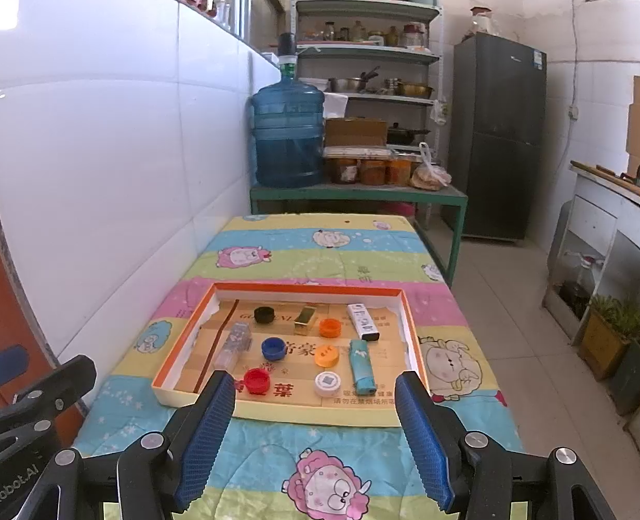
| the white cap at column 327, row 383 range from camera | 334 mm |
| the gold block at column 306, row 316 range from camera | 433 mm |
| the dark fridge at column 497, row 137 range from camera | 1760 mm |
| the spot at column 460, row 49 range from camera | 1728 mm |
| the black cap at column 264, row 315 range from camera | 450 mm |
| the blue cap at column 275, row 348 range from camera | 389 mm |
